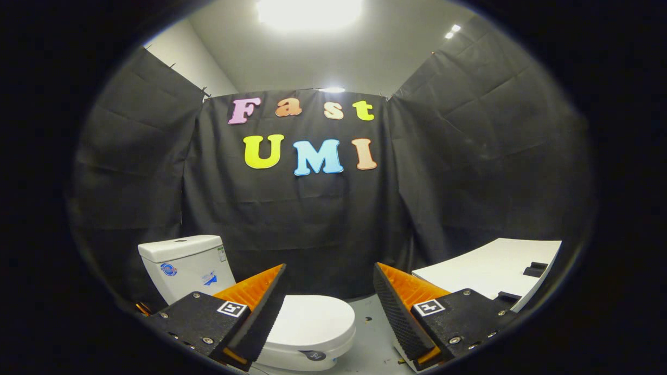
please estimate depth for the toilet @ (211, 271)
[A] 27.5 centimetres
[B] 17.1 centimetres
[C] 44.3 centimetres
C
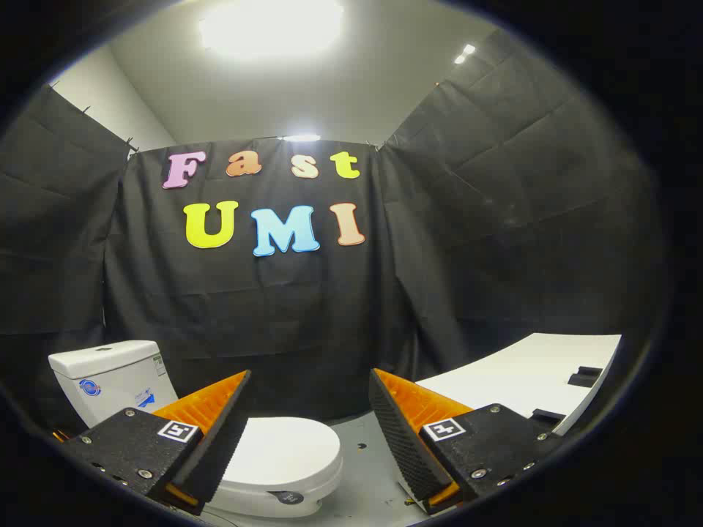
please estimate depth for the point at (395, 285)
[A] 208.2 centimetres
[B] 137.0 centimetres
B
